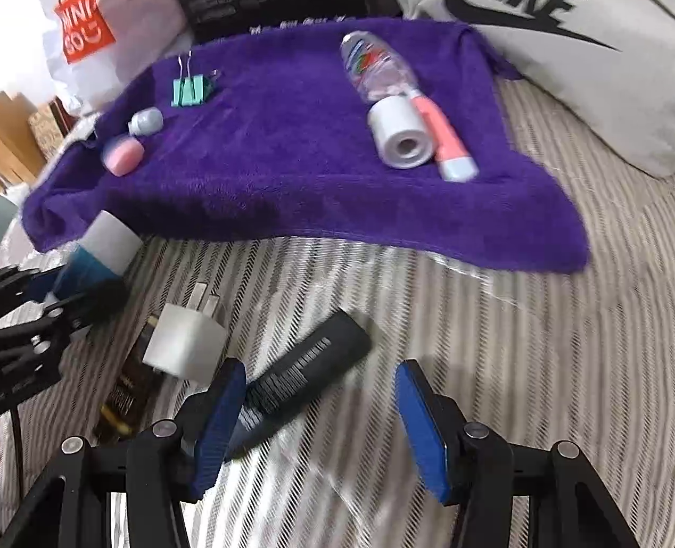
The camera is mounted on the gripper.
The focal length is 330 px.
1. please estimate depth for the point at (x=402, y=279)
roughly 0.140 m
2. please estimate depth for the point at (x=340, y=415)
roughly 0.117 m
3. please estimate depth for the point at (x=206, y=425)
roughly 0.074 m
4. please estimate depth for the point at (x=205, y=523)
roughly 0.099 m
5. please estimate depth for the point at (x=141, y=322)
roughly 0.152 m
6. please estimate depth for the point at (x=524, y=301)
roughly 0.126 m
